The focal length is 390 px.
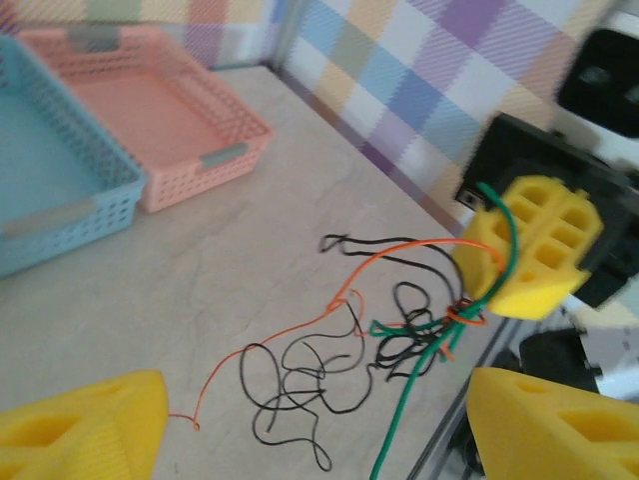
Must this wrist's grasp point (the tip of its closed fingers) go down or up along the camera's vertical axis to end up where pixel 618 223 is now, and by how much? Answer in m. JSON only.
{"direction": "up", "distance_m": 0.043}

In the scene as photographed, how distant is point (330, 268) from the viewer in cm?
56.3

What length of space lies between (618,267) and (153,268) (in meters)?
0.43

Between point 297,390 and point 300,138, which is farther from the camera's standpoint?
point 300,138

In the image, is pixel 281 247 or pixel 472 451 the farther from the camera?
pixel 281 247

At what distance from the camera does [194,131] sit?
2.062 ft

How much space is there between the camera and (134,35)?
61.3 cm

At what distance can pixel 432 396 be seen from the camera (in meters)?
0.49

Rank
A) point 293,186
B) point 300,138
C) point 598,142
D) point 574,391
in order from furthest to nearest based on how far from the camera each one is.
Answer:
point 300,138, point 293,186, point 598,142, point 574,391

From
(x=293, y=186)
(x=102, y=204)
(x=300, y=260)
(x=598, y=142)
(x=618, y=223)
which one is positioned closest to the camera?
(x=618, y=223)

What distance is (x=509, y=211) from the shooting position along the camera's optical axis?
0.17 metres

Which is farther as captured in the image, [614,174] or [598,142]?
[598,142]

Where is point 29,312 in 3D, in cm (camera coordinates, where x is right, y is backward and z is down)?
(-27.4, -37.4, 6.9)

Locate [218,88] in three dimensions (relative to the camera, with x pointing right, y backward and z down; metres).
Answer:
(-0.148, -0.605, -0.236)

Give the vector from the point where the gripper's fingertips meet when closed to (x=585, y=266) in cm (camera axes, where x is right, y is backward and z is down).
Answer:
(10.9, -6.4, -2.5)

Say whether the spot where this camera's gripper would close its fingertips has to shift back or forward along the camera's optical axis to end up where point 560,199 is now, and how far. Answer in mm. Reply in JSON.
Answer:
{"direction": "forward", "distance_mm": 80}

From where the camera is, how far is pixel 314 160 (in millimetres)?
716

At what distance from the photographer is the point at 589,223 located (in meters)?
0.17

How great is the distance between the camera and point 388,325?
0.54 m

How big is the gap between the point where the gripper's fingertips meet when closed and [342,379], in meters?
0.39

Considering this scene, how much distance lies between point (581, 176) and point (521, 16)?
1.865 feet

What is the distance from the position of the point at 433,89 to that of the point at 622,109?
2.031 ft

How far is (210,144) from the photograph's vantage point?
0.62 m

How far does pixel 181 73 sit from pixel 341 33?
359 mm

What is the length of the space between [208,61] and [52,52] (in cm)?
31.5

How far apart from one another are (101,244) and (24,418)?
42.6cm

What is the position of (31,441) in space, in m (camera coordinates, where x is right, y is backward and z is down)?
(-0.051, -0.070, 0.036)
